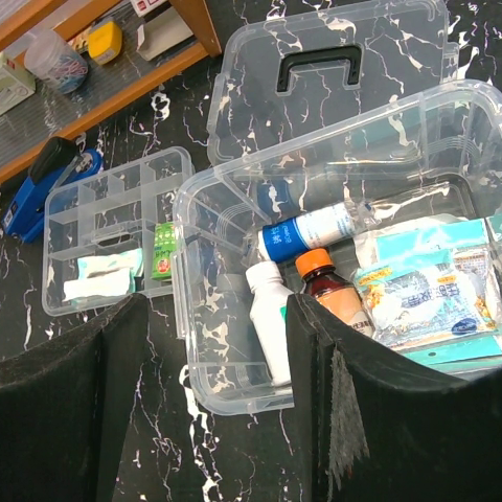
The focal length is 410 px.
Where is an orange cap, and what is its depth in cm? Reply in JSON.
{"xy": [317, 258], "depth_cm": 33.6}
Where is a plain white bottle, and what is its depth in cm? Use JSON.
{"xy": [264, 277], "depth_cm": 35.2}
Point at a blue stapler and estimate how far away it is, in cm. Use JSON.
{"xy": [60, 164], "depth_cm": 47.9}
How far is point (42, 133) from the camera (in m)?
0.573
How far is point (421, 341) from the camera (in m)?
0.282
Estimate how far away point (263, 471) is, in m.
0.352
